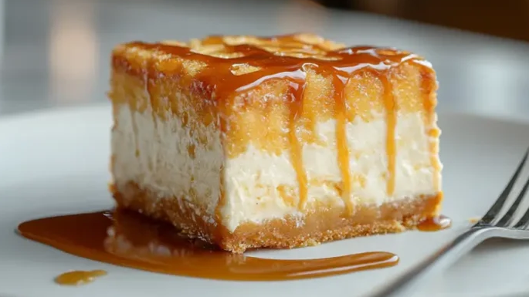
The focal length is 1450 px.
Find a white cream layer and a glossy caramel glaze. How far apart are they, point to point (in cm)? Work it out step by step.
White cream layer: at (269, 170), depth ≈ 39.0 cm
Glossy caramel glaze: at (178, 251), depth ≈ 37.4 cm
Gap across the image ≈ 3.0 cm
Depth gap = 39.0 − 37.4 = 1.6 cm
Total distance = √(gap across the image² + depth gap²) = √(3.0² + 1.6²) = 3.4 cm
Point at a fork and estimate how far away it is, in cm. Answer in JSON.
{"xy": [476, 234], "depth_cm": 35.0}
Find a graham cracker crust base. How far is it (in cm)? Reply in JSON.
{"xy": [286, 225], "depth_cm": 39.2}
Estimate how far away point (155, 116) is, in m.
0.415
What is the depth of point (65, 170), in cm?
44.4
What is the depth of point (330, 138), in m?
0.399
